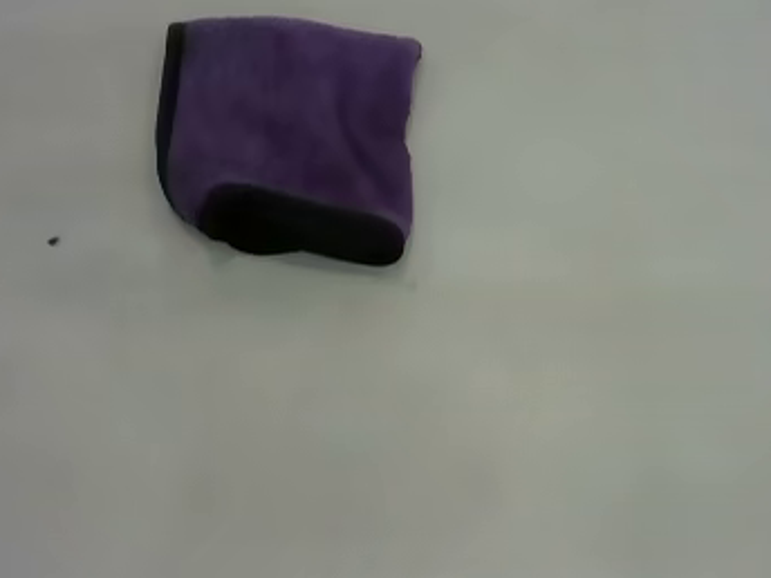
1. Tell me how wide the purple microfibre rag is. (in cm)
10.8
